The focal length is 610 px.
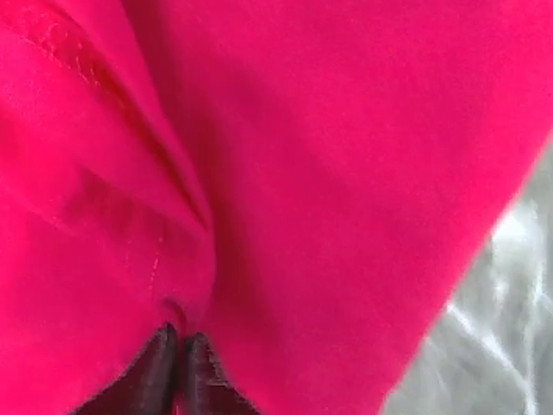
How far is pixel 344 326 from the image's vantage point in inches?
6.63

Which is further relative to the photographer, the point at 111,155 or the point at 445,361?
the point at 445,361

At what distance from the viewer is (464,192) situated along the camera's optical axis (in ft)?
0.537

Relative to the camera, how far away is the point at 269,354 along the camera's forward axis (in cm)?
16.7

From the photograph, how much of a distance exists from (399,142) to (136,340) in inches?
3.33

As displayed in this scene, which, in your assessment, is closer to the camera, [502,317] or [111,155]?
[111,155]

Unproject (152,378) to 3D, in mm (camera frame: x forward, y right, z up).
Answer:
(104, -22, -30)

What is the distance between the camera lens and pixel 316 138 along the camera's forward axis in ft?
0.517

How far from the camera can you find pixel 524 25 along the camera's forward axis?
0.154m

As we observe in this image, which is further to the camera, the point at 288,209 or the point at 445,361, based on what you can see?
the point at 445,361

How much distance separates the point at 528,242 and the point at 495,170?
0.025 meters

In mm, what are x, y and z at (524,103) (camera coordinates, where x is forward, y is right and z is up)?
(159, 60, 25)

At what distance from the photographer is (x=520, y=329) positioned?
179 mm

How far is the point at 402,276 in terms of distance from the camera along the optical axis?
0.167 m

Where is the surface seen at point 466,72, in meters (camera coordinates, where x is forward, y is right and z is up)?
(0.156, 0.045, 0.032)

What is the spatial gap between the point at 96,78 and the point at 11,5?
0.026 metres

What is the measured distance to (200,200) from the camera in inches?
6.04

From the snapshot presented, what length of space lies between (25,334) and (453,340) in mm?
121

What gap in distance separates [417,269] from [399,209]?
0.058ft

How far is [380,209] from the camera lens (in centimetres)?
16.2
